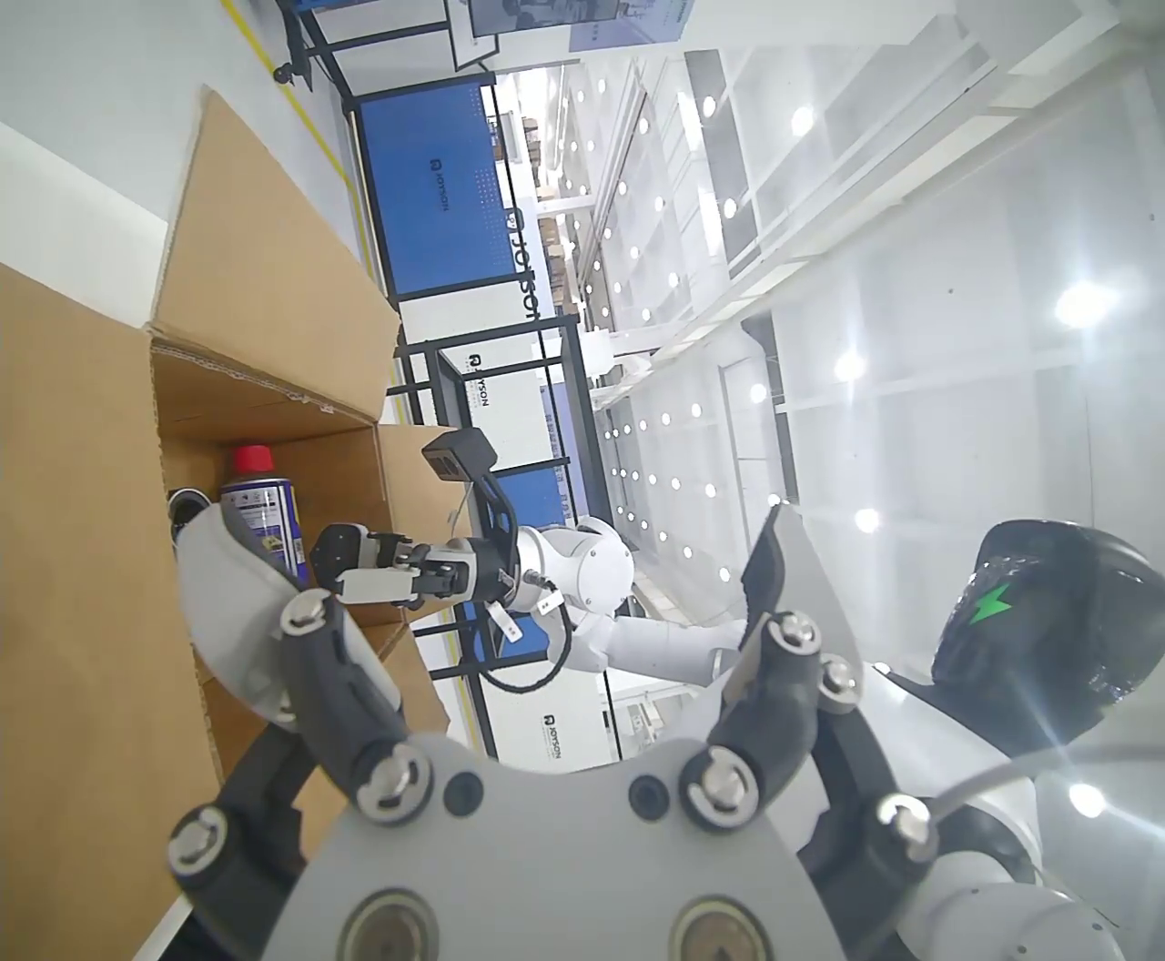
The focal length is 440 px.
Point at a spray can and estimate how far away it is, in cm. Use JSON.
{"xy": [259, 510], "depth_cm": 41.3}
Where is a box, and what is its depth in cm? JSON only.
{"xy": [81, 453], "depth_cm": 13.8}
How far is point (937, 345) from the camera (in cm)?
363.5
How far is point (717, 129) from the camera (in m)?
4.473
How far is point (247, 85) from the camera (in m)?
1.689
